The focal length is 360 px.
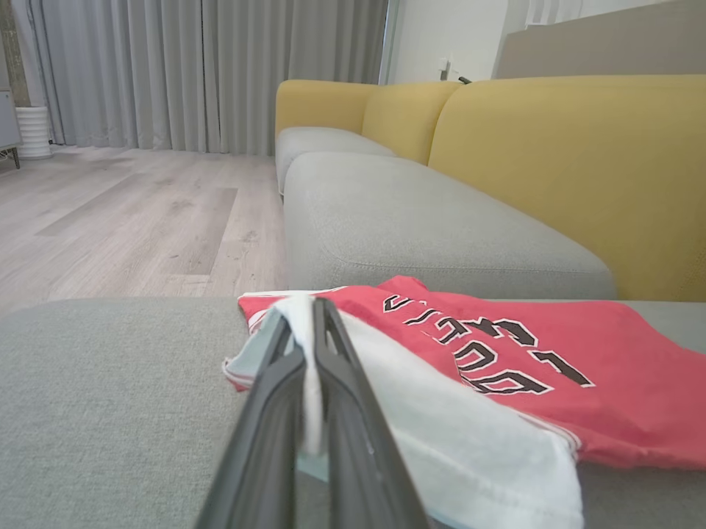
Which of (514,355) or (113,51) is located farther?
(113,51)

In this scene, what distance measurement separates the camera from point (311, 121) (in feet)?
8.970

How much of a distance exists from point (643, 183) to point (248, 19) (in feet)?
10.833

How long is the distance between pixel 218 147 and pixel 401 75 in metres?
1.746

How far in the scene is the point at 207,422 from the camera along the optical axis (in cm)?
20.5

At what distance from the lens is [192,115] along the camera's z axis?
10.395 feet

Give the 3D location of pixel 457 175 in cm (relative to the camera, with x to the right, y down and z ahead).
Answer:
(37.4, -32.2, 137.7)

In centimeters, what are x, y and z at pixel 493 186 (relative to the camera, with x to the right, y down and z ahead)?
(42.3, -23.7, 115.6)

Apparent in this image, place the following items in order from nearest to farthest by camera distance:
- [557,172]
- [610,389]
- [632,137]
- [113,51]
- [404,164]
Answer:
[610,389], [632,137], [557,172], [404,164], [113,51]

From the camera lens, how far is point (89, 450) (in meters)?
0.177

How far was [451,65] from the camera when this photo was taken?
210.5 cm

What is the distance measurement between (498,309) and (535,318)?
3.2 cm

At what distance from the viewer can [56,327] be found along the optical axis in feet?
0.922

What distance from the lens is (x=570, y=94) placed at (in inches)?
36.72

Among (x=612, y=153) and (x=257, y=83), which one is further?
(x=257, y=83)

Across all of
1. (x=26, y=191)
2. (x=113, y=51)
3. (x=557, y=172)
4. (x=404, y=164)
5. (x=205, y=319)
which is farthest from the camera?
(x=113, y=51)

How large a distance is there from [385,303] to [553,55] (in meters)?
1.480

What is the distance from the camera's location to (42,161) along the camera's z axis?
7.617 feet

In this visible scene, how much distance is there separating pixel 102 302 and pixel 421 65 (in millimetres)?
2649

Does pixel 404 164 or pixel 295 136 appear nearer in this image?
pixel 404 164

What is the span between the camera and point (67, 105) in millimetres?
2880

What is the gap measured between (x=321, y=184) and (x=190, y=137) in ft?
9.381

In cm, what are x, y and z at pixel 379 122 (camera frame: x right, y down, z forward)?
(15.6, -86.4, 225.1)
